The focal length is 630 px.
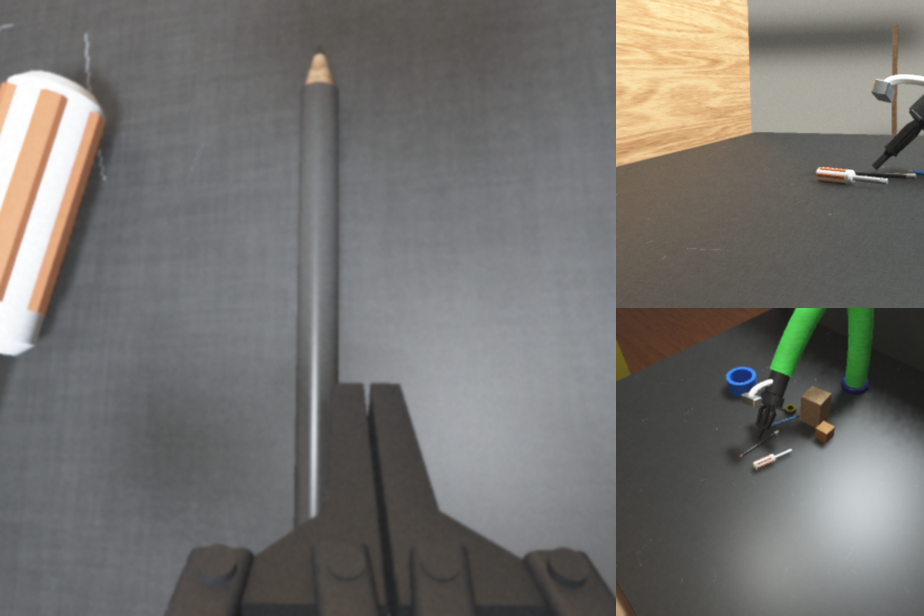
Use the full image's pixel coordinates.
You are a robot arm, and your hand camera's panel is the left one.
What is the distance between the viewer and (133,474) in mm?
134

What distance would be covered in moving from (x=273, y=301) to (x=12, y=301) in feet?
0.178

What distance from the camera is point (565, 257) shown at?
0.390 ft

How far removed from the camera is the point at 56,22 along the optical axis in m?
0.166

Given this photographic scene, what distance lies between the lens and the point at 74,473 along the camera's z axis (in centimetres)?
13.8

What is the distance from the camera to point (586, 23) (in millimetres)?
127

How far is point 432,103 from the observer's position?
0.133m

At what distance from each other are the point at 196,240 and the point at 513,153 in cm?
7.1

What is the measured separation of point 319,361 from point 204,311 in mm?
32

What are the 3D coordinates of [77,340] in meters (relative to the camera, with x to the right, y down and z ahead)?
(-0.053, 0.008, 0.144)

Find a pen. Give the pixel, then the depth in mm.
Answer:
(316, 293), 122 mm

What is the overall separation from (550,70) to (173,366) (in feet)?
0.330

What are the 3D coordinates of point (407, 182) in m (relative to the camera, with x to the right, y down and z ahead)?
(0.021, -0.026, 0.130)

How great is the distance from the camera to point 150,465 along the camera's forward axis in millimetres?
133

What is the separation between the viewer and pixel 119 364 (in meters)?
0.140
